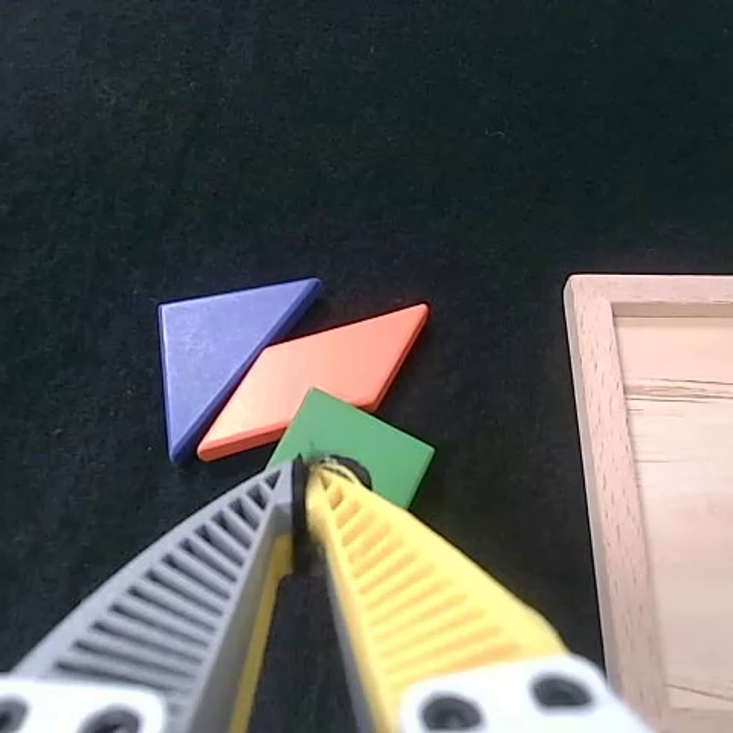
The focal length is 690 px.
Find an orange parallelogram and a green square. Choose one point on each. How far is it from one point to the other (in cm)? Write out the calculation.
Orange parallelogram: pixel (315, 379), depth ≈ 18.3 cm
Green square: pixel (358, 446), depth ≈ 16.9 cm
Offset across the image ≈ 1.9 cm
Depth offset = 18.3 - 16.9 = 1.4 cm
Distance = √(offset across the image² + depth offset²) = √(1.9² + 1.4²) = 2.4 cm
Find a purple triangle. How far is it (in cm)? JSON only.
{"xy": [219, 350], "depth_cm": 18.7}
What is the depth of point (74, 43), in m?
0.259
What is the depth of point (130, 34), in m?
0.260
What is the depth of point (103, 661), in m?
0.080
